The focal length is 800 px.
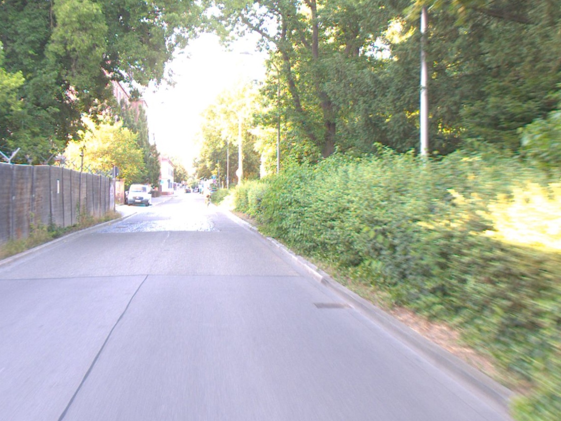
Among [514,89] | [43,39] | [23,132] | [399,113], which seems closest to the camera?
[514,89]

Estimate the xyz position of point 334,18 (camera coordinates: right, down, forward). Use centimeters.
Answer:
(263, -890, 3904)

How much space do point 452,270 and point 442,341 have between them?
98 centimetres

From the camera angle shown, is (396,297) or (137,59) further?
(137,59)

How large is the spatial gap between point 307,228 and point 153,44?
9996 millimetres

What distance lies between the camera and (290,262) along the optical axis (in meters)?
17.8

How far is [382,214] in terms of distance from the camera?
446 inches

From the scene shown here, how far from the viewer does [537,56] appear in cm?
1563

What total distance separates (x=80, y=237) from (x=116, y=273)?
12923mm

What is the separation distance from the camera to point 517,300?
7.13 metres

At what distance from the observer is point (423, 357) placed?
7.76 meters

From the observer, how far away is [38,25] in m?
24.6

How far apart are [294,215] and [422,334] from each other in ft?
33.2

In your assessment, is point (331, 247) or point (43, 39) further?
point (43, 39)

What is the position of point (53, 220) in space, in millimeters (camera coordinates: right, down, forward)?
(-7242, 313, 25161)

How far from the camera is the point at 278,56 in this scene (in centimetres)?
4009

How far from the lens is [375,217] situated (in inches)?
454

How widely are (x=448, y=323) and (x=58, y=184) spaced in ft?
66.1

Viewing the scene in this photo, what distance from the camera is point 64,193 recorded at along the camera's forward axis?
27.6 m

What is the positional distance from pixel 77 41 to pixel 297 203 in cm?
871

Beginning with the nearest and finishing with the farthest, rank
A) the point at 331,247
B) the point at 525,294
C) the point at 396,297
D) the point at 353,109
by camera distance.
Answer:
the point at 525,294, the point at 396,297, the point at 331,247, the point at 353,109

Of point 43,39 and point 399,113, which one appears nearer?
point 399,113

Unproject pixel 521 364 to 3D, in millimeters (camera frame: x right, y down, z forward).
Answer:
(1898, 1155, 6568)
